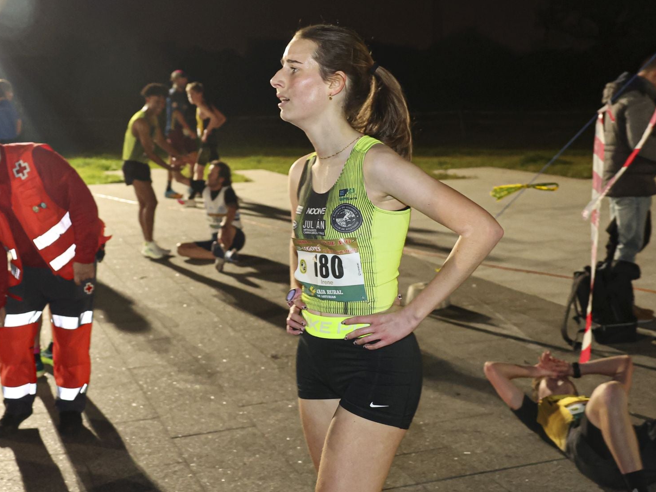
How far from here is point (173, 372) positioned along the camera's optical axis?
227 inches

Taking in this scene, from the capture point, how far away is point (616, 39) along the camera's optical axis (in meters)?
61.7

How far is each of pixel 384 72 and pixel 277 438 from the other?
2606 millimetres

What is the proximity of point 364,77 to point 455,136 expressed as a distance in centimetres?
2827

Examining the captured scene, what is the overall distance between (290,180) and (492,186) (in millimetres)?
12860

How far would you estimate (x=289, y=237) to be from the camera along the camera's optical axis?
35.6 feet

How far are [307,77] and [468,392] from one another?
335 cm

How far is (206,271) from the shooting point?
8871 mm

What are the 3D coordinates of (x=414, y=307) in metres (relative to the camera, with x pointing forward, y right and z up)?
(2.41, 0.25, -0.18)

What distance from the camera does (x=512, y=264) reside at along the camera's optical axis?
899 centimetres

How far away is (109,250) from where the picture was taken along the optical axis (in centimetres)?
993

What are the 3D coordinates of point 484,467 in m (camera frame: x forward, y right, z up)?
(4.29, 0.79, -1.12)

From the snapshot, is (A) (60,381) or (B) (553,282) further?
(B) (553,282)

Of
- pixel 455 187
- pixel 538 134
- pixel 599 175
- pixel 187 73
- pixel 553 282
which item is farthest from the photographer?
pixel 187 73

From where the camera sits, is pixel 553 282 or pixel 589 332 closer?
pixel 589 332

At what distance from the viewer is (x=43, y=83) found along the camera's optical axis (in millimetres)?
42514

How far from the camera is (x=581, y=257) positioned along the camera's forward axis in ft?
30.2

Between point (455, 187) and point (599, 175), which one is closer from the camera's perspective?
point (599, 175)

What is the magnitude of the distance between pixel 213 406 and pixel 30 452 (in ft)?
3.73

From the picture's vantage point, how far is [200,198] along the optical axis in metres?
14.3

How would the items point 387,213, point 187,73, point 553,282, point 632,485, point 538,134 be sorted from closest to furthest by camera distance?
point 387,213
point 632,485
point 553,282
point 538,134
point 187,73

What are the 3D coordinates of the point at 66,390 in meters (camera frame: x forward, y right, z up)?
(4.75, -1.50, -0.83)

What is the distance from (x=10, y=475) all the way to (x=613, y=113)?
16.6 ft
